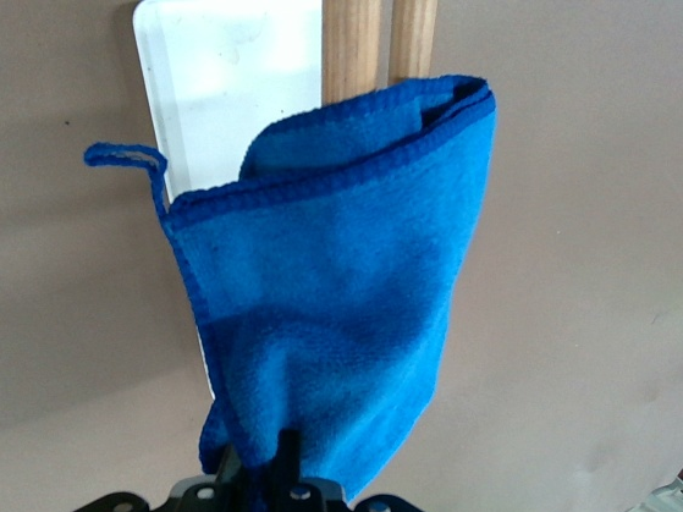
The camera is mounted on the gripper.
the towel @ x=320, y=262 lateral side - Right
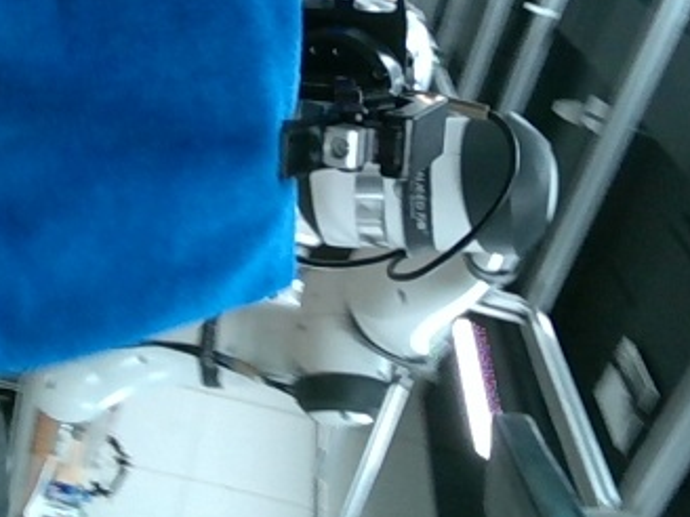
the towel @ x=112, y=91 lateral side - Left
